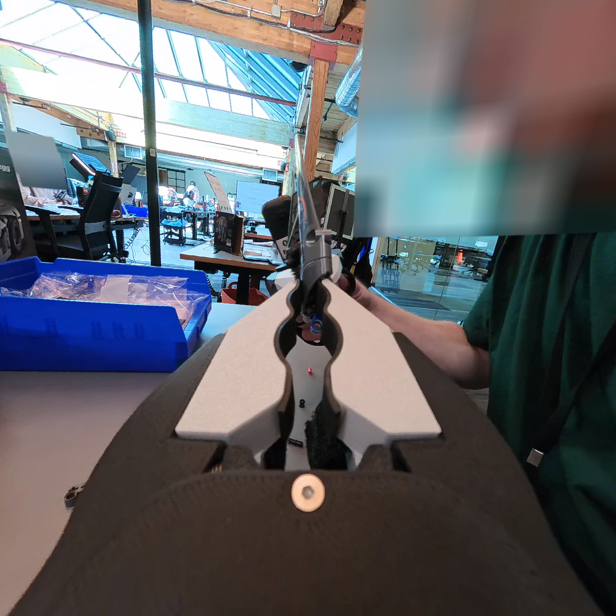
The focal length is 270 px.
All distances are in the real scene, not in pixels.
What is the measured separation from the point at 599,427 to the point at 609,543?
83mm

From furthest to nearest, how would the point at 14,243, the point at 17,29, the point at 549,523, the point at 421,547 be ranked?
the point at 17,29 → the point at 14,243 → the point at 549,523 → the point at 421,547

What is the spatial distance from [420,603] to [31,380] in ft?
1.48

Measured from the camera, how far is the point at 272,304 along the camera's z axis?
0.11 meters

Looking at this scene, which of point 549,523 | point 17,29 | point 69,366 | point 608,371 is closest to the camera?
point 608,371

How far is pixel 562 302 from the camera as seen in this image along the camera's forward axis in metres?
0.26

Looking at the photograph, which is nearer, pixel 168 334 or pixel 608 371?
pixel 608 371

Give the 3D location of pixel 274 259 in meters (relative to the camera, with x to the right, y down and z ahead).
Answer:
(-0.239, -0.345, 1.887)

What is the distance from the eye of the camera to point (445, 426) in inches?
2.53

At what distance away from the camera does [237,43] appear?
10.787 feet

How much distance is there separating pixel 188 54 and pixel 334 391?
6.97 m

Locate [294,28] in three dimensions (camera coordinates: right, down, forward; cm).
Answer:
(-15.4, -326.3, 311.8)

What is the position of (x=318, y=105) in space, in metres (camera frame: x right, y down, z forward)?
(0.135, -2.674, 3.517)

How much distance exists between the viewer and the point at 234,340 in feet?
0.30

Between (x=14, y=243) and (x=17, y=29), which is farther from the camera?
(x=17, y=29)

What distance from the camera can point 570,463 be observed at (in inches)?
9.20

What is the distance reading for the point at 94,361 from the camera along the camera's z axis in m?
0.34

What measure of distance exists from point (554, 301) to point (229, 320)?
51.3cm

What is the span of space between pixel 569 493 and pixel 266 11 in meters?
4.76

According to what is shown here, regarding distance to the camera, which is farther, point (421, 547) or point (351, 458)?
point (351, 458)

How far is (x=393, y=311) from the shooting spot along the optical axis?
0.41 m

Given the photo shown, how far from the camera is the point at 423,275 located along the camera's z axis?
4497 millimetres

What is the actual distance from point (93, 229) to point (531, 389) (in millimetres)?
2567
